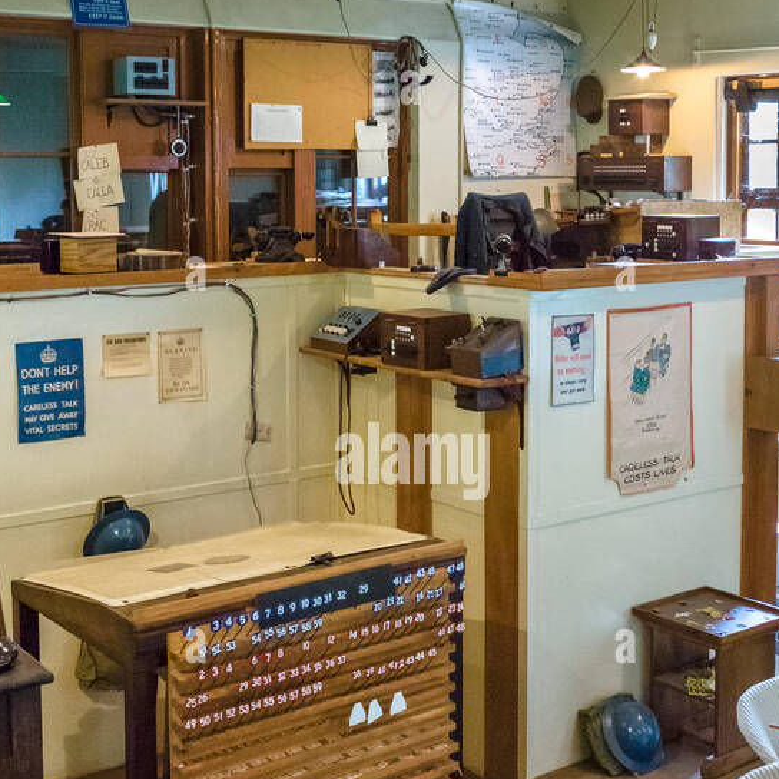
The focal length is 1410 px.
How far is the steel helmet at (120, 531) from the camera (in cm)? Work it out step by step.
Edges: (85, 537), (150, 536)
Real span ≈ 23.5 cm
Span in pixels = √((150 − 85)² + (537 − 536)²) = 65 px
Depth = focal length × real span / span in pixels = 1410 × 23.5 / 65 = 509.8 cm
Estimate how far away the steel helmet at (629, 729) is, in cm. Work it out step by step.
Edges: (621, 693), (644, 774)
Real span ≈ 30.8 cm
Span in pixels = √((644 − 621)² + (774 − 693)²) = 84 px
Depth = focal length × real span / span in pixels = 1410 × 30.8 / 84 = 517.0 cm
